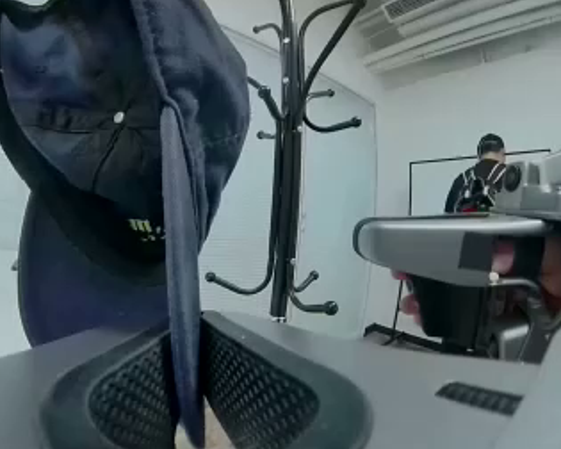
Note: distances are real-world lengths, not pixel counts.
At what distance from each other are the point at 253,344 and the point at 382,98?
127.49 inches

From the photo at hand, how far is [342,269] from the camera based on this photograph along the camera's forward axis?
2518mm

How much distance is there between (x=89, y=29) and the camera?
83 mm

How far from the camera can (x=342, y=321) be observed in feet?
8.658

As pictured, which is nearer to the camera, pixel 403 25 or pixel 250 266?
pixel 250 266

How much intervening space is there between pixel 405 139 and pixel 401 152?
127mm

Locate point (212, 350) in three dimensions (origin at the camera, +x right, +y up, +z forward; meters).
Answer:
(-0.022, -0.045, 0.091)

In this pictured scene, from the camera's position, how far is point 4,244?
0.766 m

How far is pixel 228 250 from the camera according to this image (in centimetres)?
162.9

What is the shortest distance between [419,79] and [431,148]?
0.700 m

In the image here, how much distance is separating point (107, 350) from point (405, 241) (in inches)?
6.10

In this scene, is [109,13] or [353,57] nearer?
[109,13]

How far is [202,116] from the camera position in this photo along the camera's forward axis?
98mm

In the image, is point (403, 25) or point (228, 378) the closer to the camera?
point (228, 378)

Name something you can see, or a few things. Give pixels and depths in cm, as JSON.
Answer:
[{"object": "cap", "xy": [104, 100], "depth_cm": 10.0}]

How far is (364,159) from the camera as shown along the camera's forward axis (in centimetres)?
260.3

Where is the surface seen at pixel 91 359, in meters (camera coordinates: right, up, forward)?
(-0.048, -0.039, 0.059)

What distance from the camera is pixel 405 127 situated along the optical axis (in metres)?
2.609
